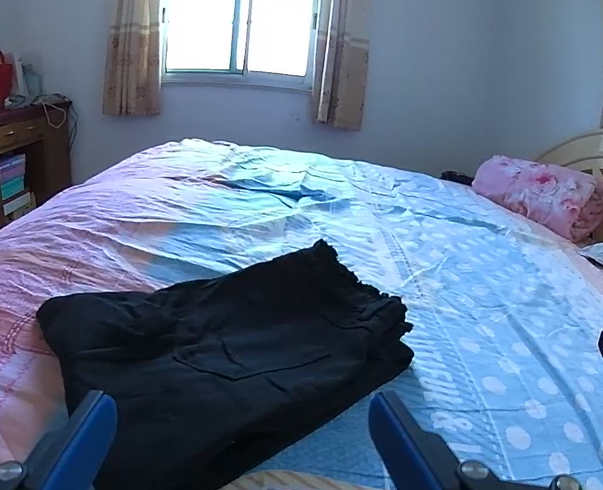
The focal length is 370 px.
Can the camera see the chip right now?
no
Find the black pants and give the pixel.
(226,366)
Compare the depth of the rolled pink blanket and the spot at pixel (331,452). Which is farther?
the rolled pink blanket
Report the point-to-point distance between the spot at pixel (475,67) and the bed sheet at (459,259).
approximately 210.3cm
